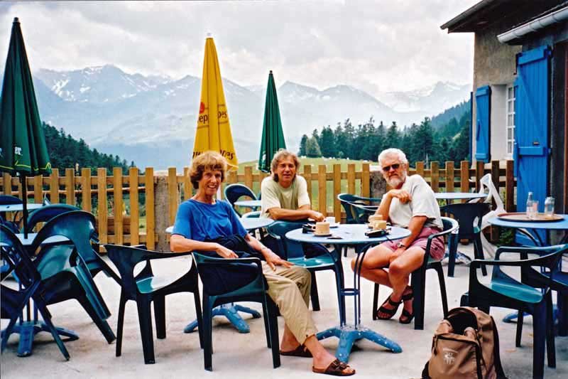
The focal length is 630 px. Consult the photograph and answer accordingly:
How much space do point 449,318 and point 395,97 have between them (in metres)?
15.2

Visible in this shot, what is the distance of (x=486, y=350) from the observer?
10.7 ft

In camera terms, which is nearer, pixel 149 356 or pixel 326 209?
pixel 149 356

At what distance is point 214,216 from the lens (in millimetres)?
4176

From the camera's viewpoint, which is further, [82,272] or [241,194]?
[241,194]

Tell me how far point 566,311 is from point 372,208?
2.74 m

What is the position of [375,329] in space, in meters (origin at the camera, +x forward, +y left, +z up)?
(4.56, -0.66, -1.01)

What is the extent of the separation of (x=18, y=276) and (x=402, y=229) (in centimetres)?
257

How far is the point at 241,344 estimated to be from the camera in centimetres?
431

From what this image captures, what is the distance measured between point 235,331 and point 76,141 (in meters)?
7.90

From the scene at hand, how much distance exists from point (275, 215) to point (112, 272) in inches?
53.8

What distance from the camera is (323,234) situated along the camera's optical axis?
4.09 meters

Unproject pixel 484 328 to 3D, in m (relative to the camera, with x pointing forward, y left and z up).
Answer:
(3.31, -1.05, -0.73)

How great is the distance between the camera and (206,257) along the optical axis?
367cm

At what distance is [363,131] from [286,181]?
10.3 m

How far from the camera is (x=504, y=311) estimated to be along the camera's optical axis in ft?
16.1

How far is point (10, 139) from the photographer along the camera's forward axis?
4695mm

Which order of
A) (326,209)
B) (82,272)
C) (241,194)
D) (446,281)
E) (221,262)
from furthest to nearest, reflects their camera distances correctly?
1. (326,209)
2. (241,194)
3. (446,281)
4. (82,272)
5. (221,262)

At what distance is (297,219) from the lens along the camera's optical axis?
17.2ft

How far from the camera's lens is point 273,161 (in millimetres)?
5383

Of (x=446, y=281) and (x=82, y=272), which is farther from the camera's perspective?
(x=446, y=281)

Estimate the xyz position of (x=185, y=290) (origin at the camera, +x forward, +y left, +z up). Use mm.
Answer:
(4082, 633, -649)

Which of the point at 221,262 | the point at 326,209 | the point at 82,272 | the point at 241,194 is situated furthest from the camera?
the point at 326,209
